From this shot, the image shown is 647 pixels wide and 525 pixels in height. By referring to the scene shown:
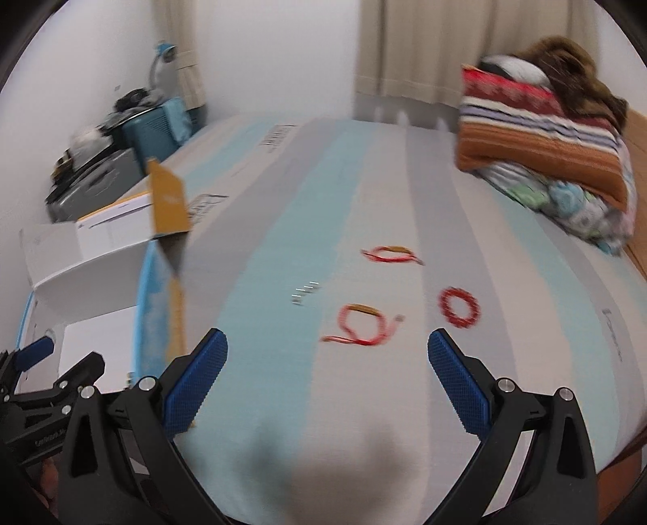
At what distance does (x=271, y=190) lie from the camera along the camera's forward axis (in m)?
0.612

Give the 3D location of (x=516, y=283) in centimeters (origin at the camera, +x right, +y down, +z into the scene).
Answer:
(36.1, 4.0, 38.2)

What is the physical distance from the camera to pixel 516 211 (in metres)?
0.593

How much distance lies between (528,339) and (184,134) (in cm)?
146.9

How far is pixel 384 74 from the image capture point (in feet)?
2.551

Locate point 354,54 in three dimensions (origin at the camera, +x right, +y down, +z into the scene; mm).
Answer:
(108, -919, 806)

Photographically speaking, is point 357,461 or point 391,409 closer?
point 357,461

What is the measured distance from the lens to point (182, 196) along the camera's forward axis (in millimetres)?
448

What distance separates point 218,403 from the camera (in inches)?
9.68

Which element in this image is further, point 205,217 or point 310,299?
point 205,217

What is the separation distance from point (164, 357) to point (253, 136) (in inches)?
37.36

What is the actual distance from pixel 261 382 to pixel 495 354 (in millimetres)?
325

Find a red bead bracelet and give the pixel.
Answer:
[460, 307]

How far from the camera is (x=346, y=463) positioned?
0.663 ft

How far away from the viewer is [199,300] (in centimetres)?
35.3

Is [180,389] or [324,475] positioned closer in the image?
[180,389]

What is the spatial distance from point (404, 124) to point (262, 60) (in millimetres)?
765

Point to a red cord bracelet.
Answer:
[362, 325]

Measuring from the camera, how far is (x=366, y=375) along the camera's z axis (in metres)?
0.278
